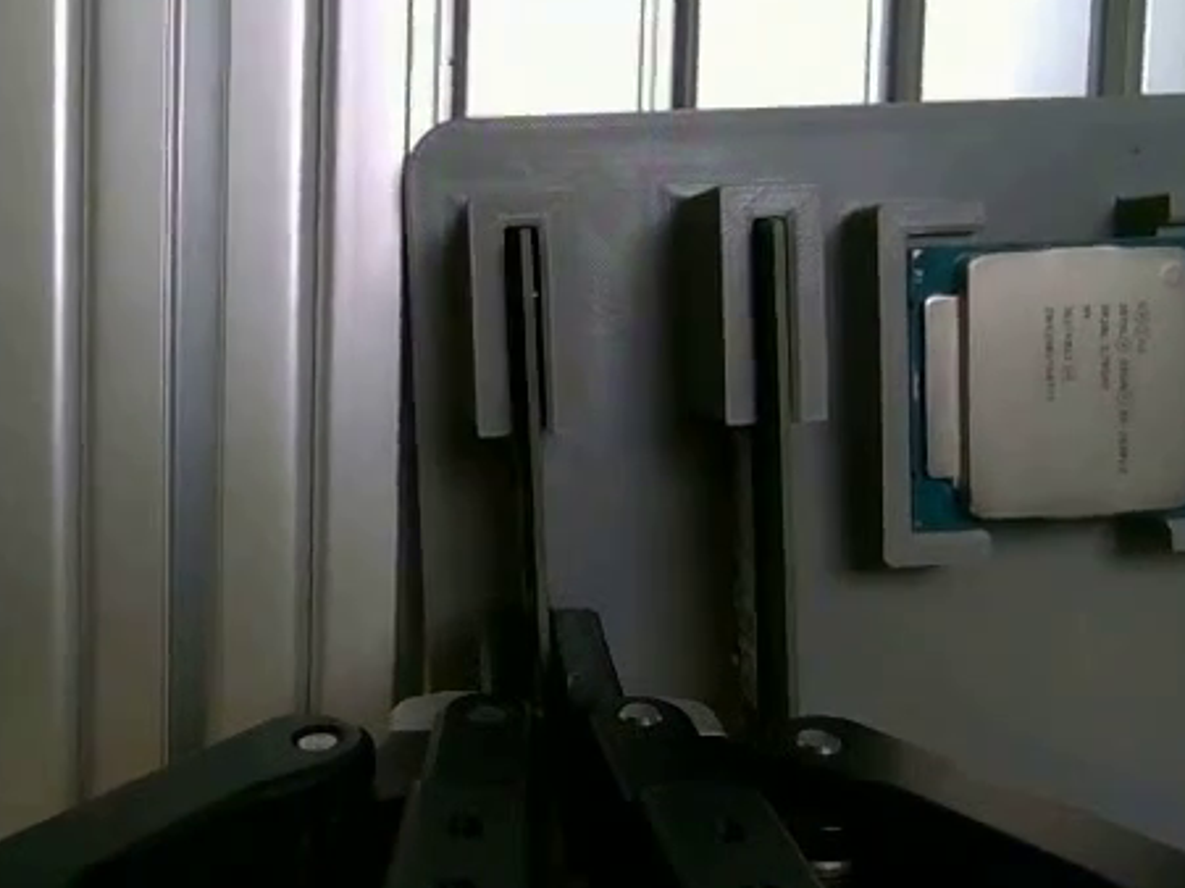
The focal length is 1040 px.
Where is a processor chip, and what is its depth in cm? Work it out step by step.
Position in the image: (1078, 332)
Edges: (1082, 248), (1082, 513)
Size in the image = 513 - 248 = 265 px
Real size: about 4.2 cm
Depth = focal length * real size / size in the image = 1040 * 4.2 / 265 = 16.5 cm
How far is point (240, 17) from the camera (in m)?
0.176
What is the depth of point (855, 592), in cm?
17.7
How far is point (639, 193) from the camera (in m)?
0.174
